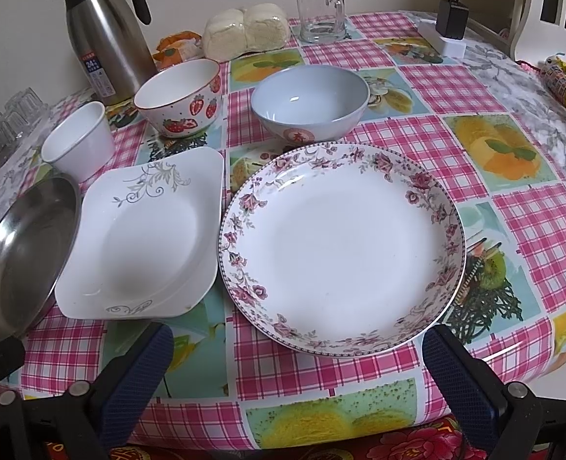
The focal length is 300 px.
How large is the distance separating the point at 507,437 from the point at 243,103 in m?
0.399

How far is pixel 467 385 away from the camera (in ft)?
0.216

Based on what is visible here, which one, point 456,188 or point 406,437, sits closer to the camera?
point 406,437

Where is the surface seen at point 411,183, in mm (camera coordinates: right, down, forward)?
(107, -39, 232)

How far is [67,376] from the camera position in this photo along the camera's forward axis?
0.628 feet

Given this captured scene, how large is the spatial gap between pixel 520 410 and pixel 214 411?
18.2 cm

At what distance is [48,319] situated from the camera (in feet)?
0.762

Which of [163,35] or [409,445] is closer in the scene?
[409,445]

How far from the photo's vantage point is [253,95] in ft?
0.892

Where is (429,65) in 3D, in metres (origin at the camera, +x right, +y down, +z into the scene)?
(0.219, -0.252, 0.366)

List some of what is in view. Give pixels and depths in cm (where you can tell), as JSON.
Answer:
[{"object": "floral round plate", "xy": [344, 248], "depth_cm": 22.3}, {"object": "glass mug", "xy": [321, 9]}, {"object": "white square plate", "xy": [148, 234], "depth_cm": 26.2}, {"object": "steel thermos jug", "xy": [104, 34], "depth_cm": 35.1}, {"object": "pale blue bowl", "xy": [309, 104], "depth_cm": 30.4}, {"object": "steel round plate", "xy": [27, 254]}]

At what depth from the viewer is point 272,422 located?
0.167 metres

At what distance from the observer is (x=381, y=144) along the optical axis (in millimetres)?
285

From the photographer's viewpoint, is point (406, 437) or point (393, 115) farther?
point (393, 115)

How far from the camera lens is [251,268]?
221 millimetres

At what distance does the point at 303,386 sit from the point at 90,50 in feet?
1.818

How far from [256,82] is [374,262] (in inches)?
12.16

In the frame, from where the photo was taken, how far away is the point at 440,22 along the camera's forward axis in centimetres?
36.4
